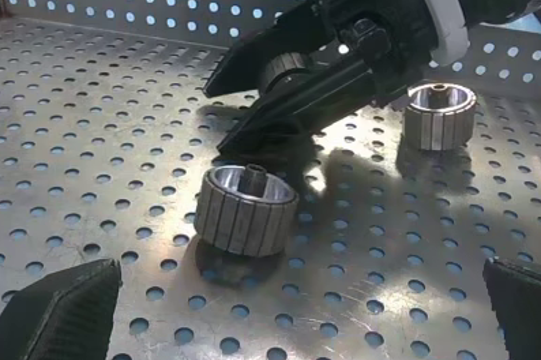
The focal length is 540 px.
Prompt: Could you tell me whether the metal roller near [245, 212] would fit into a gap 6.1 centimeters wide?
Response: yep

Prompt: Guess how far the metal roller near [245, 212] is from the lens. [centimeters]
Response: 18.8

